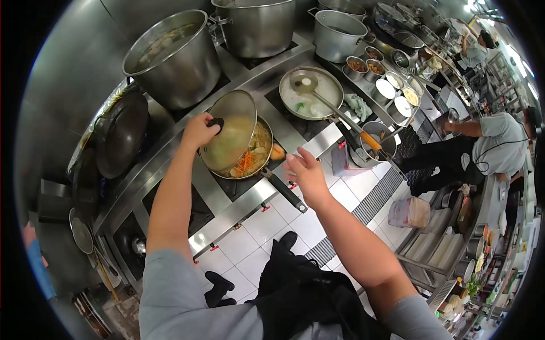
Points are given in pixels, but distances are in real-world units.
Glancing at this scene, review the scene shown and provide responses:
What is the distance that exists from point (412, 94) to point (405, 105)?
93mm

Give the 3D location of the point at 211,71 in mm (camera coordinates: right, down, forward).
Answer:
(-293, -407, 612)

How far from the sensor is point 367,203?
1.471m

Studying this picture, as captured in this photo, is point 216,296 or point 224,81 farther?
point 216,296

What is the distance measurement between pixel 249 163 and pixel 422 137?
208.5cm

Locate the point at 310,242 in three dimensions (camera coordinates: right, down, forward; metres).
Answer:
(0.248, 0.643, 1.390)

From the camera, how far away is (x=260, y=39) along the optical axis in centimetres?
62.9

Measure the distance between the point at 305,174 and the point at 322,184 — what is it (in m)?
0.042

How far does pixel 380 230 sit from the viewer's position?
4.648 ft

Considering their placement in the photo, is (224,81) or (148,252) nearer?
(148,252)

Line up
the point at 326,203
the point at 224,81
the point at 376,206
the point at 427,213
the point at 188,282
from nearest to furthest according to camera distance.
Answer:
the point at 188,282 < the point at 326,203 < the point at 224,81 < the point at 427,213 < the point at 376,206

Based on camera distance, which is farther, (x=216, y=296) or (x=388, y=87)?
(x=216, y=296)

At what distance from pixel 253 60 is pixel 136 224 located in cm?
101.7

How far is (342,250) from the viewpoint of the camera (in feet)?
1.062

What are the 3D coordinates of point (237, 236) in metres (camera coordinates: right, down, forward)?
(-0.360, 0.561, 1.327)

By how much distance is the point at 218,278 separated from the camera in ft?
3.953

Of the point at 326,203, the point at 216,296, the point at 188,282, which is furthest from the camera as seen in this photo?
the point at 216,296

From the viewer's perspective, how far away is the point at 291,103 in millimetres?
700

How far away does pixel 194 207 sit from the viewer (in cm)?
68.7

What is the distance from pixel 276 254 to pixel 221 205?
0.327 meters

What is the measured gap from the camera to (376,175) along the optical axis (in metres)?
1.500

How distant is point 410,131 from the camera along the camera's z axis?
1.590 meters

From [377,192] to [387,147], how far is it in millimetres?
651
